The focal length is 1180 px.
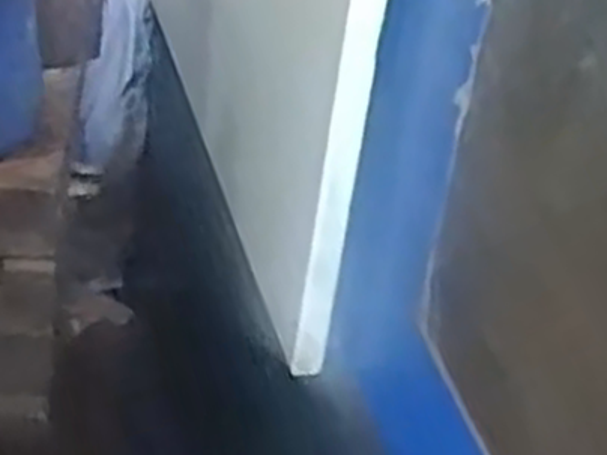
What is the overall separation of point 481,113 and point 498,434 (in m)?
0.158

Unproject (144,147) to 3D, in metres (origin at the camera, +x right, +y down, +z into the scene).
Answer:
(-0.240, -0.120, 1.759)

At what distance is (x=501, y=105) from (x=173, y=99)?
1.140 m

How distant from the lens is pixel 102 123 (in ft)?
4.643

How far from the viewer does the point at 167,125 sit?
1722mm

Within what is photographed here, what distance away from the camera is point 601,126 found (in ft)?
1.591

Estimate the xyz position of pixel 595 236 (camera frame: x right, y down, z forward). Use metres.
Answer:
(0.122, 0.003, 0.509)

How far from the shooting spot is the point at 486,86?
591 mm

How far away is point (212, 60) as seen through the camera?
3.456 feet

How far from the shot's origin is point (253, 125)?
102.3 centimetres

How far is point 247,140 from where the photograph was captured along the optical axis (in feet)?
3.371

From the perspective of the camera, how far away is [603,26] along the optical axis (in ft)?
1.588

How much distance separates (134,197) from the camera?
1.828m

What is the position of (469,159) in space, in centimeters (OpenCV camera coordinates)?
(8.5, -3.5, 61.6)

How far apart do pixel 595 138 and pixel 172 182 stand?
1.354 metres
